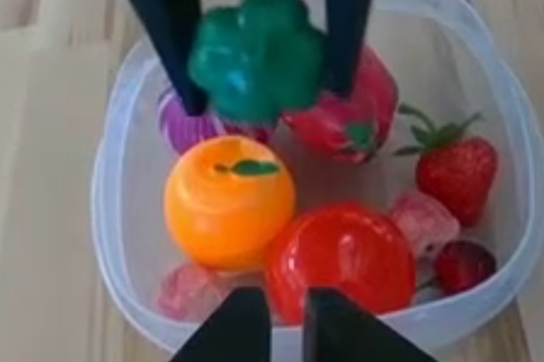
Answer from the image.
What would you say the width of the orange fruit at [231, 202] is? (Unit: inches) 1.9 inches
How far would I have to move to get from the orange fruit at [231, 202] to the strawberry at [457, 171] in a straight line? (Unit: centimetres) 8.8 centimetres
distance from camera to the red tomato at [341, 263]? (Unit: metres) 0.277 metres
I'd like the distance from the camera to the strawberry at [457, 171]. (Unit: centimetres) 30.3 centimetres
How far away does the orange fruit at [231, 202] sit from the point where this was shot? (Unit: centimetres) 29.3 centimetres
